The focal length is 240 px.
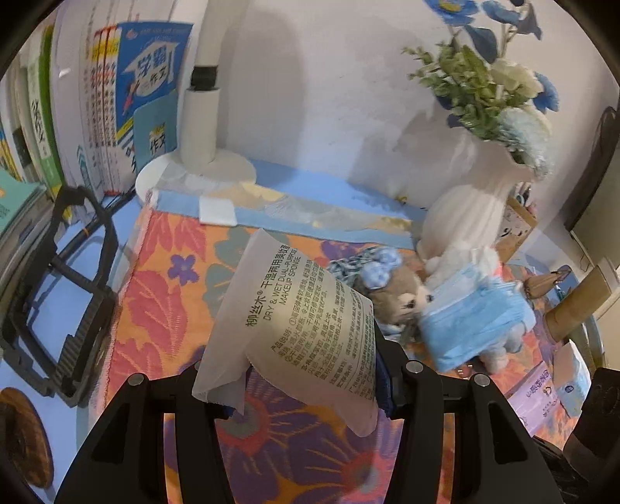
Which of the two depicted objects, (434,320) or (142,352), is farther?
(434,320)

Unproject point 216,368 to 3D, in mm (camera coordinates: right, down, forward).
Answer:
(-30, 35, 67)

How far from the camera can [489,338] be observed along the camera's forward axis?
0.138m

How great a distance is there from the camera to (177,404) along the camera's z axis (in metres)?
0.055

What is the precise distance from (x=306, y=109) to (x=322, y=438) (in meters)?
0.366

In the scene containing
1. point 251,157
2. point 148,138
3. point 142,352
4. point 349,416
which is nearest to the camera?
point 349,416

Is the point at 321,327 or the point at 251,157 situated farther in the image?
the point at 251,157

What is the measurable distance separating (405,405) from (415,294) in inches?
4.56

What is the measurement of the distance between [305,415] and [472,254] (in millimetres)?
192

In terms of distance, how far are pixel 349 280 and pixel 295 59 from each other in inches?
11.37

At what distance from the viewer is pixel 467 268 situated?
0.560ft

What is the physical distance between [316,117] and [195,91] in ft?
0.562

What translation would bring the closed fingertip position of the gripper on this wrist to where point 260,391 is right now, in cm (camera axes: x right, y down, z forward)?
(-3.1, 5.1, 0.5)

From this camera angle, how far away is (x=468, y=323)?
14.4cm

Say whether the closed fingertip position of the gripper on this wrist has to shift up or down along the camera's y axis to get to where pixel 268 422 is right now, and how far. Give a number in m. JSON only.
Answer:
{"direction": "down", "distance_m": 0.068}

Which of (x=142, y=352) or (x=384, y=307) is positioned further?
(x=384, y=307)

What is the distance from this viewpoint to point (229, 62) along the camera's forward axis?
0.229 meters

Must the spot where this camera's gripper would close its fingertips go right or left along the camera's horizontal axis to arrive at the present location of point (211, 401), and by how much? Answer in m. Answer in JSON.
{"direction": "left", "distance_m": 0.030}

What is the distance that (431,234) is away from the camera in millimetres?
251

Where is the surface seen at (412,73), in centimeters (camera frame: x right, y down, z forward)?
(14.4, -25.7, 23.2)

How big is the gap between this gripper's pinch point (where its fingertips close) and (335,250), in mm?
117

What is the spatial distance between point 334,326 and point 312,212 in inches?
8.12

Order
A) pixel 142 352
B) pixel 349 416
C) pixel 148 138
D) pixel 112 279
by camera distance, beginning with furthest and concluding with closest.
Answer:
pixel 148 138, pixel 112 279, pixel 142 352, pixel 349 416

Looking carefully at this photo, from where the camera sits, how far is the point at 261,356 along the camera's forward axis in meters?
0.071

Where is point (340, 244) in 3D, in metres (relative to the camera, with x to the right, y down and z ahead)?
(0.034, -0.015, 0.245)

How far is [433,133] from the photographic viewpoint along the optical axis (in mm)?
296

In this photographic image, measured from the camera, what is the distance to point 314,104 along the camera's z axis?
0.929ft
